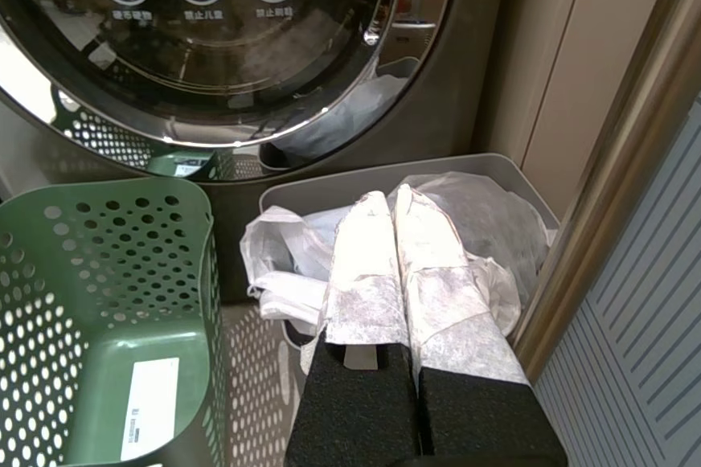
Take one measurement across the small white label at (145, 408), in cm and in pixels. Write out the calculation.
Actual span ~ 7.6 cm
Edge pixels: (127, 405), (175, 413)
Span in pixels = sqrt((175 - 127)**2 + (413 - 405)**2) = 49 px
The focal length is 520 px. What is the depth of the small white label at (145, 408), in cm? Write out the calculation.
Distance from the camera = focal length * actual span / span in pixels = 520 * 7.6 / 49 = 80.7 cm
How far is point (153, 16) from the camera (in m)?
0.546
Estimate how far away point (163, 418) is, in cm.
76.3
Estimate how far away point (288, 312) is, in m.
0.533
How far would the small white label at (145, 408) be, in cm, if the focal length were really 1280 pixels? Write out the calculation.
Distance from the camera = focal length * actual span / span in pixels = 1280 * 7.6 / 49 = 198.5 cm
